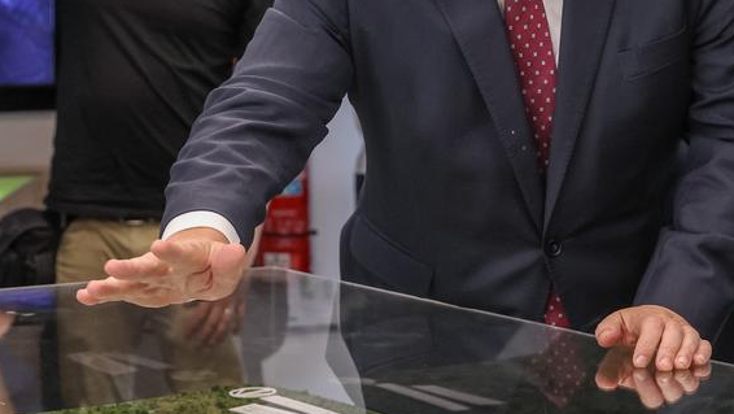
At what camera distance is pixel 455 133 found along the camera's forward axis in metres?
1.95

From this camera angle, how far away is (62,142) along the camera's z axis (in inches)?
132

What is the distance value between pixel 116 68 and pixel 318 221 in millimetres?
1619

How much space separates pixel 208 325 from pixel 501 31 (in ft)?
1.58

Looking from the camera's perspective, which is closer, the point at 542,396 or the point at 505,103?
the point at 542,396

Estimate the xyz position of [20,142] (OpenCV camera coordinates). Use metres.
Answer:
(-0.91, -0.17, 4.31)

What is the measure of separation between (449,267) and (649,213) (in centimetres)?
25

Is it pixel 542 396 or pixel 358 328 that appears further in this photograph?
pixel 358 328

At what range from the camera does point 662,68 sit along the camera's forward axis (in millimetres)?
1911

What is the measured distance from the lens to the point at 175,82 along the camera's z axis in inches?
129

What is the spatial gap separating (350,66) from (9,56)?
244 centimetres

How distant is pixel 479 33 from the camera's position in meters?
1.91

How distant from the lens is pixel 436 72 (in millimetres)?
1936

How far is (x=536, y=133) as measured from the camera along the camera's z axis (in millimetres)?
1960

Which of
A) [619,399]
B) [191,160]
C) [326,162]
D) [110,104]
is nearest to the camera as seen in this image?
[619,399]

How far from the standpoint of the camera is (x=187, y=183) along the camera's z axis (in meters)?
1.74

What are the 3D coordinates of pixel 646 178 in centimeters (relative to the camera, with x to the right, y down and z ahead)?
(34, -3, 199)

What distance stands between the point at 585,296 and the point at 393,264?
0.81 ft

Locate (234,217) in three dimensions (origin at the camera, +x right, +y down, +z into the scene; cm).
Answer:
(-14, 1, 172)

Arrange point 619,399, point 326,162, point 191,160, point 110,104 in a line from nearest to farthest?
point 619,399, point 191,160, point 110,104, point 326,162

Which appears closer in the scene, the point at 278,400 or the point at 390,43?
the point at 278,400

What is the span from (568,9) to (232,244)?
53 cm

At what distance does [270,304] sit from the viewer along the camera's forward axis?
77.8 inches
